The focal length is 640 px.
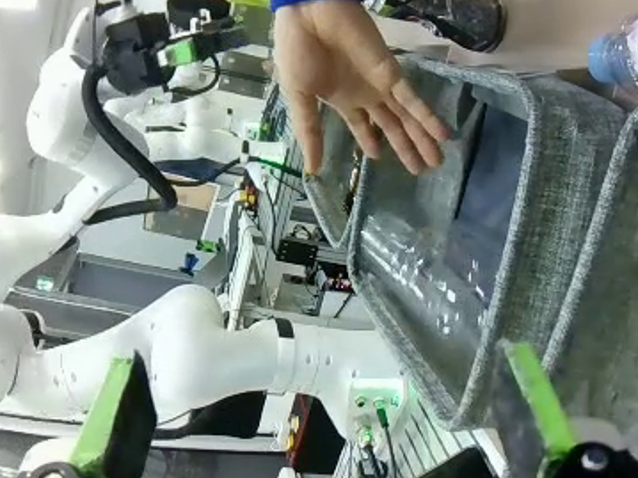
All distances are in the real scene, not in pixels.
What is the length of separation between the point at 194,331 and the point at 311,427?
5.105 ft

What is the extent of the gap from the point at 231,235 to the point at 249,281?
18.11 inches

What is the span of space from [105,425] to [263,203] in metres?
2.532

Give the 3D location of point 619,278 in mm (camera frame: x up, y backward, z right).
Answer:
(-21, -300, 151)

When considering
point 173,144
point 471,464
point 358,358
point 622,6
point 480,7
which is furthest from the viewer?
point 173,144

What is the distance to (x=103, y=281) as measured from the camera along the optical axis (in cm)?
573.3

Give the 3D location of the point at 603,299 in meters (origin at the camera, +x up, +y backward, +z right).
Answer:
(-0.032, -0.301, 0.142)

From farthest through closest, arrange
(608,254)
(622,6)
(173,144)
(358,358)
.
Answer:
(173,144) → (358,358) → (622,6) → (608,254)

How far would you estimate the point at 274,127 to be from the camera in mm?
2587

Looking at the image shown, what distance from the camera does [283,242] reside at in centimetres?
258.7

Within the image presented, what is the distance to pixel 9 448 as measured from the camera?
11.311 ft

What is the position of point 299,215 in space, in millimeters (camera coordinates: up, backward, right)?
(92, -2589, -78)

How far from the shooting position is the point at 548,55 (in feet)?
1.629

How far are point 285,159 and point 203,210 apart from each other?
1.217m

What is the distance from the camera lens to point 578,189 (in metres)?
0.332

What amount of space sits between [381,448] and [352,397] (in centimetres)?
9.4

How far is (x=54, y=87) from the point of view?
2.482 ft

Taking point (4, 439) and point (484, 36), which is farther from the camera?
point (4, 439)

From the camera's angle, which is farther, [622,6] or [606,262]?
[622,6]

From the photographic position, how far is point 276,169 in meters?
2.286

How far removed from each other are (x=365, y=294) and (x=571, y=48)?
0.286 meters

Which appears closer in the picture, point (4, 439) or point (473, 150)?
point (473, 150)

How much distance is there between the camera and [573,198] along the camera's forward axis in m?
0.334
